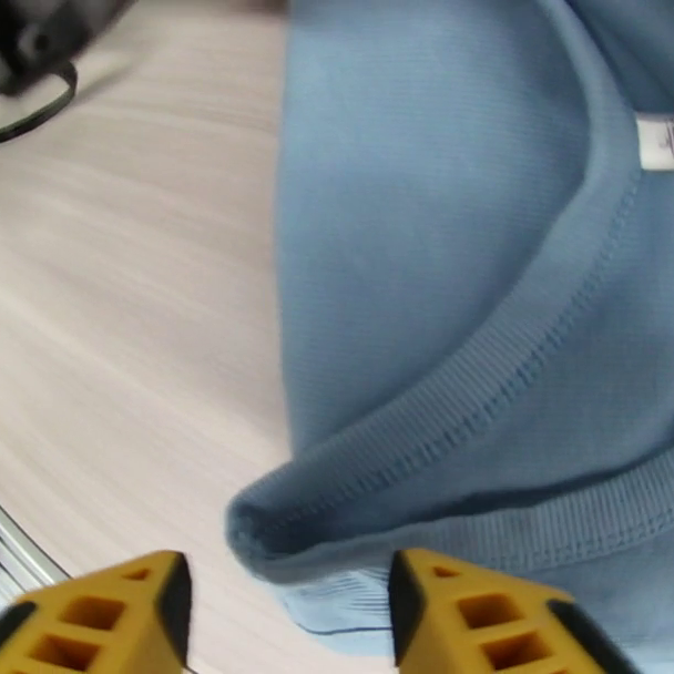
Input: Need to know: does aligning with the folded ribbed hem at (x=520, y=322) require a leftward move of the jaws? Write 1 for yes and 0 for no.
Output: 0
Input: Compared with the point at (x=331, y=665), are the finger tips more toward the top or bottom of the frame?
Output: top
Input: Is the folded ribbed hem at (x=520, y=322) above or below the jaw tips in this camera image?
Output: above
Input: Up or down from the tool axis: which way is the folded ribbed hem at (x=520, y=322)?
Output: up
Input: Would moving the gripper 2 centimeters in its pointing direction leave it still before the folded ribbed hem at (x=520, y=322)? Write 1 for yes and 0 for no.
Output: 1
